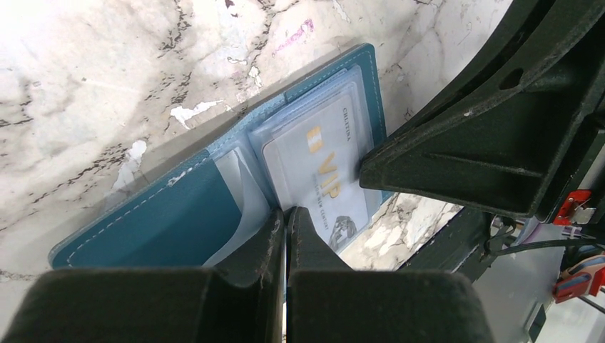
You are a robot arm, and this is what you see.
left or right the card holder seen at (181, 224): left
